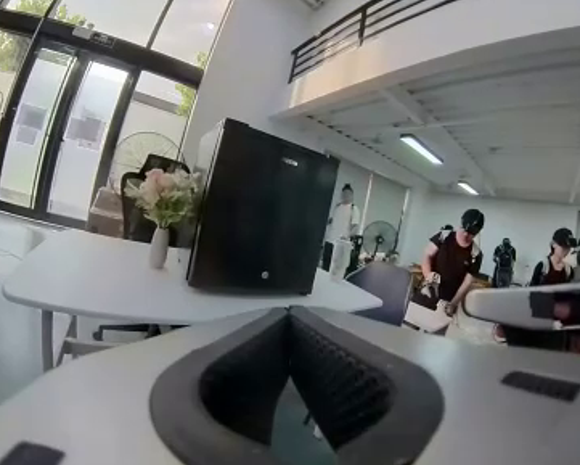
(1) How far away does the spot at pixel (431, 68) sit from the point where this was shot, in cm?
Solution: 154.7 cm.
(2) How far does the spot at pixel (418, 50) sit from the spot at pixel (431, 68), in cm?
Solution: 18.9 cm.
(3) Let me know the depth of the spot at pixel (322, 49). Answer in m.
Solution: 3.000 m.
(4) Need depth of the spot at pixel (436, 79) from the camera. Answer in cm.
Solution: 201.9 cm.
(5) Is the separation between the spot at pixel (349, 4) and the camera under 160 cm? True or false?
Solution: False.
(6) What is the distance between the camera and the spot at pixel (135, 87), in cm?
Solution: 272.2 cm.
